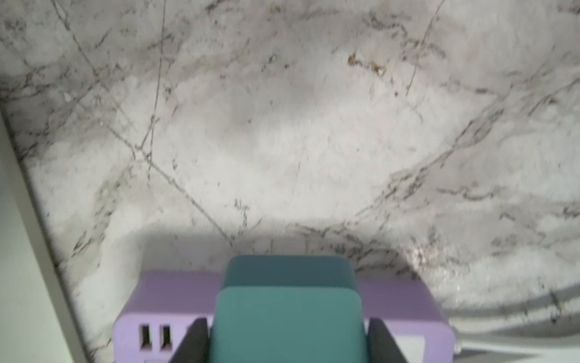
For this image, is the teal laptop charger at (286, 355) less than 8 inches away from the camera? Reply YES or NO. -> YES
Which is the closer of the two, point (383, 340) or point (46, 79)? -> Point (383, 340), I think.
the depth at point (525, 327)? -> Roughly 8.0 inches.
What depth does the camera see point (380, 350) at? -> Roughly 3.3 inches from the viewpoint.
